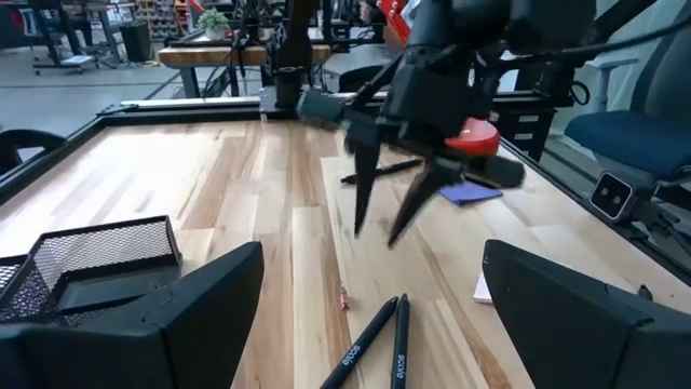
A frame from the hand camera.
end effector lateral offset to the black pen at (343, 367):
Left 13 mm
forward distance from the gripper tips along the gripper's pointing direction to the organizer at (90, 268):
191 mm
left or right from the gripper to the organizer at (90, 268):
Left
fingertips to the black pen at (343, 367) along approach axis:
96 mm
